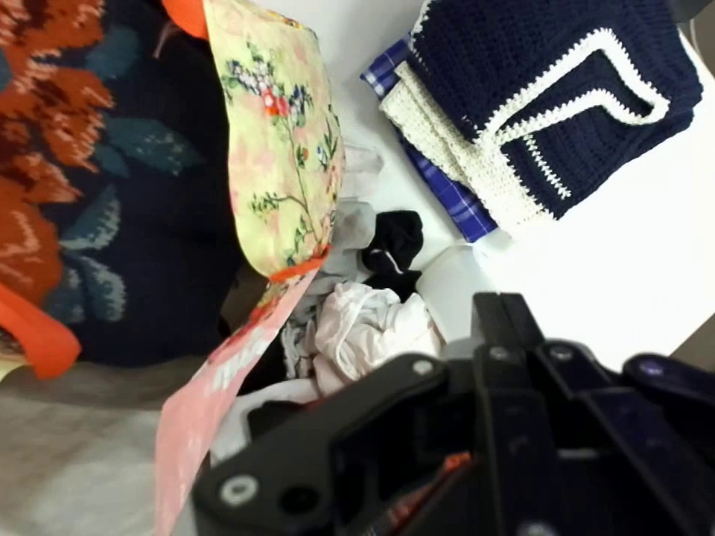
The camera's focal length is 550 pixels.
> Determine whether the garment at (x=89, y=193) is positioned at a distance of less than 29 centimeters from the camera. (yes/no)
no
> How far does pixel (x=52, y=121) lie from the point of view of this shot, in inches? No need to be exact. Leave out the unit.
16
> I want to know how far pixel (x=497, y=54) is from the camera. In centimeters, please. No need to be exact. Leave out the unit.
53
